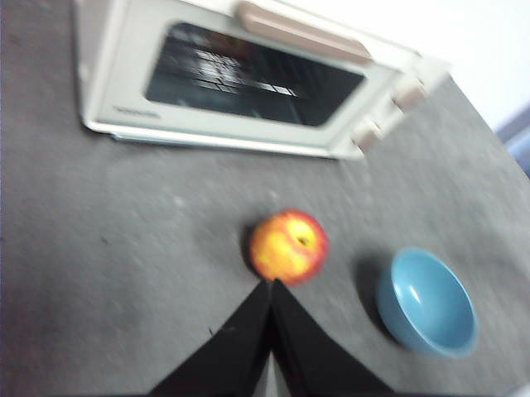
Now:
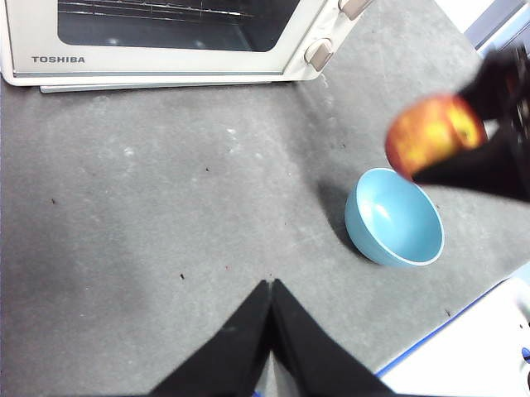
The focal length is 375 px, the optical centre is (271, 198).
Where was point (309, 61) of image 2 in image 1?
[354, 141]
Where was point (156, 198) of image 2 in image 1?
[197, 249]
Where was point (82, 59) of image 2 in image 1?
[155, 115]
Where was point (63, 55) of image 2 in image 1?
[141, 110]
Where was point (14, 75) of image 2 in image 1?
[94, 121]
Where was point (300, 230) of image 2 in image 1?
[330, 301]
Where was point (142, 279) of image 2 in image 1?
[173, 328]
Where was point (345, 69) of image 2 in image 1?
[383, 151]
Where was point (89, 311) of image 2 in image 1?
[119, 353]
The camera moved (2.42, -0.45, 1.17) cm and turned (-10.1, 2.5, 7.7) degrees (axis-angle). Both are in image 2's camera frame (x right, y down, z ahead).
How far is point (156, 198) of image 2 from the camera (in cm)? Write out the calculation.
Match in image 1: (197, 249)
Lens distortion: small
With the camera's turn undone = (197, 249) rotated by (10.1, -2.5, -7.7) degrees = (184, 193)
Parallax in x = 184 - 156 = 28 px
Pixels from centre = 184 - 271 = -87 px
Depth = (focal length × move right - pixels from centre × move ahead) / parallax = (375 × 2.42 - (-87) × 1.17) / 28 = (907.5 - (-101.79)) / 28 = 1009.29 / 28 = 36.0 cm
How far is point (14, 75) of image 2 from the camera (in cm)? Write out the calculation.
Match in image 1: (94, 121)
Lens distortion: small
With the camera's turn undone = (94, 121) rotated by (10.1, -2.5, -7.7) degrees = (50, 74)
Parallax in x = 50 - 14 = 36 px
Pixels from centre = 50 - 271 = -221 px
Depth = (focal length × move right - pixels from centre × move ahead) / parallax = (375 × 2.42 - (-221) × 1.17) / 36 = (907.5 - (-258.57)) / 36 = 1166.07 / 36 = 32.4 cm
